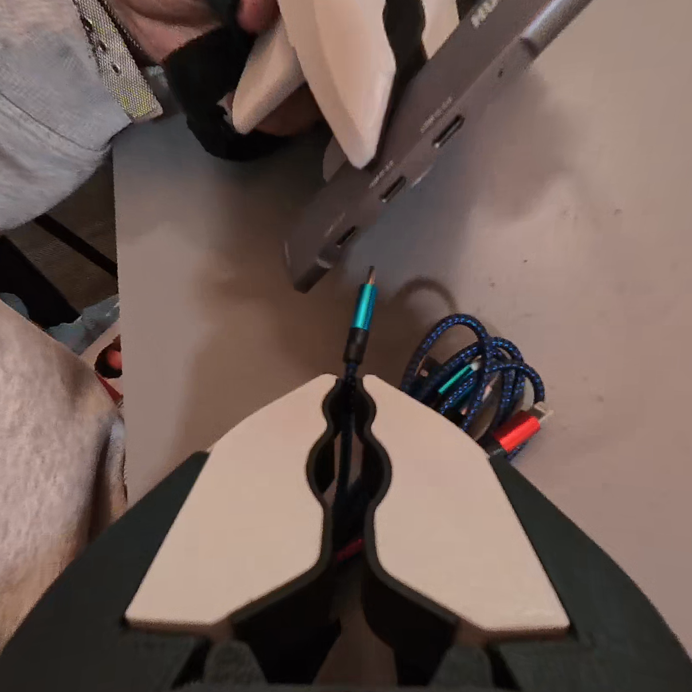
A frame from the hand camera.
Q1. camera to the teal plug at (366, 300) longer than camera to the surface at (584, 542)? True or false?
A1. True

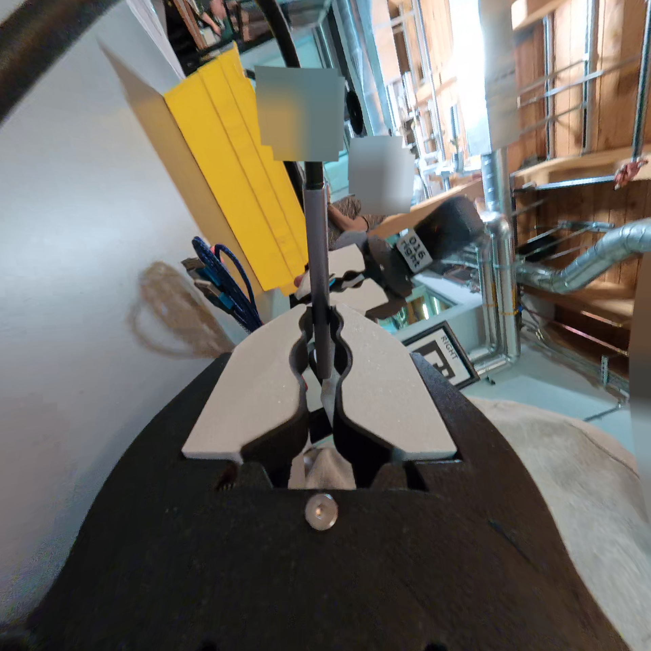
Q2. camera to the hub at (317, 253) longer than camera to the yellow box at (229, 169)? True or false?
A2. False

